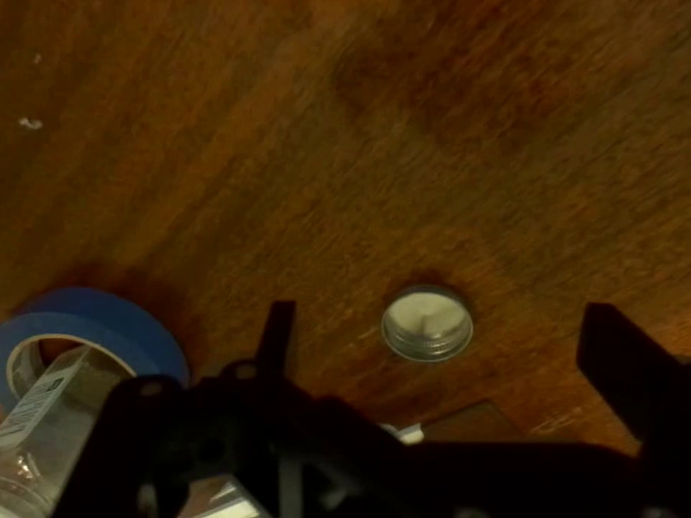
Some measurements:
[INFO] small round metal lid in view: true
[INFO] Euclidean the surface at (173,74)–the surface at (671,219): 9 inches
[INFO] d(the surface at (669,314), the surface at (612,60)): 5 inches
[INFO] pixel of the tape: (110,321)
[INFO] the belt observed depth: no belt in view
